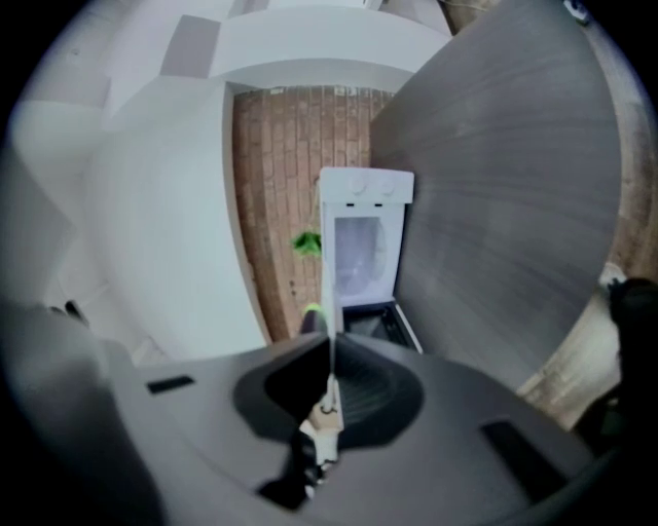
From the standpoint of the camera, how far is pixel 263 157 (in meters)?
0.63

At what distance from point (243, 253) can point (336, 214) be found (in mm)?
581

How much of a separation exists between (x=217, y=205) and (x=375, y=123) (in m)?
0.78

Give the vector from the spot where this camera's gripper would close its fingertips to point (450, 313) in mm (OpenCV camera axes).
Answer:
(258, 61, 164)

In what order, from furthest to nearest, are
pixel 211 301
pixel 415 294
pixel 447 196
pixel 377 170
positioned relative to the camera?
pixel 211 301 > pixel 415 294 > pixel 377 170 > pixel 447 196

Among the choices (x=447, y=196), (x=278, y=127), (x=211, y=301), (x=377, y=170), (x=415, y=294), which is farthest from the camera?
(x=211, y=301)

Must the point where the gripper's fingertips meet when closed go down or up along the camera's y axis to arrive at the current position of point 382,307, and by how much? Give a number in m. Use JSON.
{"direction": "down", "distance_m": 0.108}

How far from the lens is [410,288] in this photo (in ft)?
1.39

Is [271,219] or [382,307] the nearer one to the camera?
[382,307]

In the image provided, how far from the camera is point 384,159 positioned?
1.678ft

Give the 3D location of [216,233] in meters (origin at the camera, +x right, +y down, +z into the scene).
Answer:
(-0.540, -0.123, 0.623)

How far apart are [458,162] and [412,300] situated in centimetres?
36.2

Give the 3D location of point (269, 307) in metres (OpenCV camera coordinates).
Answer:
(-0.409, 0.316, 0.961)

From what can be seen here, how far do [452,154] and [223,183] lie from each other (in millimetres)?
777

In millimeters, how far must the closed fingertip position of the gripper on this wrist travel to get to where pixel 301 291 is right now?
847

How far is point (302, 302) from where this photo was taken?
3.143ft

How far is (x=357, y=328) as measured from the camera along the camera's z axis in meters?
0.45

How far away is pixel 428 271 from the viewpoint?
0.35 m

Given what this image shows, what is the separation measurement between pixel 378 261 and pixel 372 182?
28.3 cm

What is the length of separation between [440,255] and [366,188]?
23.0 cm

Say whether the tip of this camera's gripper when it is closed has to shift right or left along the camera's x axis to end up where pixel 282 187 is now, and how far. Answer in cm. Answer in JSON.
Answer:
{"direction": "left", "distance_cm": 23.3}

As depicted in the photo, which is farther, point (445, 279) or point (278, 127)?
point (278, 127)

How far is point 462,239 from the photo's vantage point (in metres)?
0.24

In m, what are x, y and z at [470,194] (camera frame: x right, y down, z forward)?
(0.243, -0.115, 0.206)

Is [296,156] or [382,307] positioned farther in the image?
[296,156]

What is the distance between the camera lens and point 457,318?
252 mm

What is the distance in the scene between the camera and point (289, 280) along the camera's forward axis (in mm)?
890
